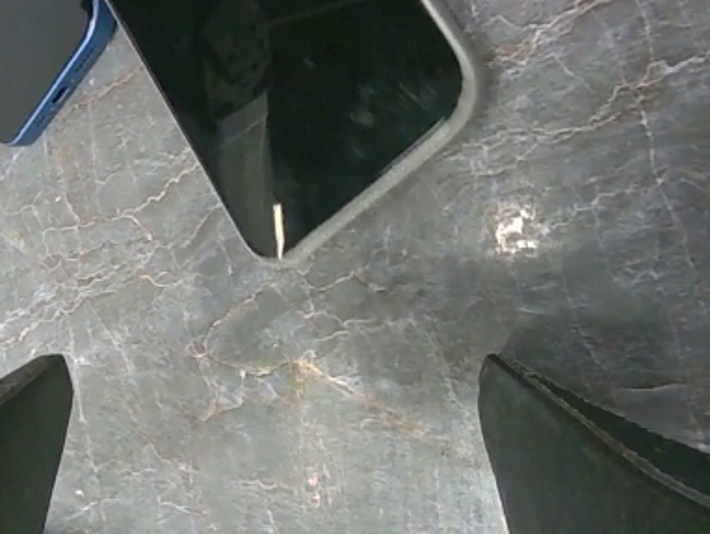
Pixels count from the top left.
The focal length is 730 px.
Compare the depth of the surface at (151, 382) and the surface at (439, 293); which is closer to the camera?

surface at (439, 293)

Compare the depth of the surface at (381, 75) and the surface at (121, 168); which is closer to the camera?

surface at (381, 75)

Compare the depth of the surface at (144, 348) and the surface at (361, 350); which is closer to the camera?

surface at (361, 350)

So how far is the surface at (144, 348) from the surface at (361, 350) in cm?

7.7

How far is the surface at (283, 373) from me, looking through this camera in cm?

18.7

how far between the surface at (121, 168) and the surface at (283, 373)
Answer in cm.

7.9

Between the surface at (381, 75) and the surface at (439, 293), what's the distance in cm?

4.8

